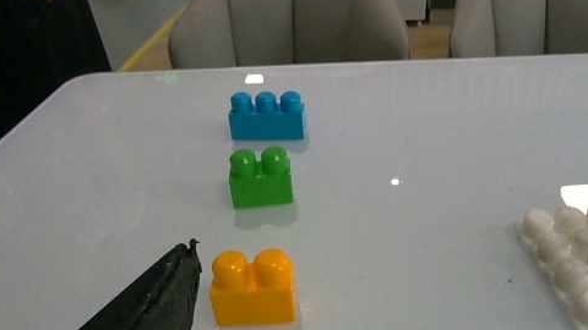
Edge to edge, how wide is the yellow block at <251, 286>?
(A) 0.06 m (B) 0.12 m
A
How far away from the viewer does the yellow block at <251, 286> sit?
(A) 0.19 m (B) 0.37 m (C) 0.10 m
B
